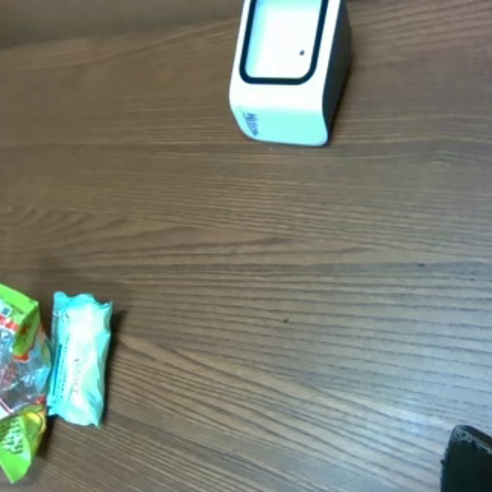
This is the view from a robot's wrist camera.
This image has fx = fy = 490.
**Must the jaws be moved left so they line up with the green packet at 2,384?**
yes

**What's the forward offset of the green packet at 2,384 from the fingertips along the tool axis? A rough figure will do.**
31 cm

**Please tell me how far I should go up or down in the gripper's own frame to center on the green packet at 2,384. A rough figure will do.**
22 cm down

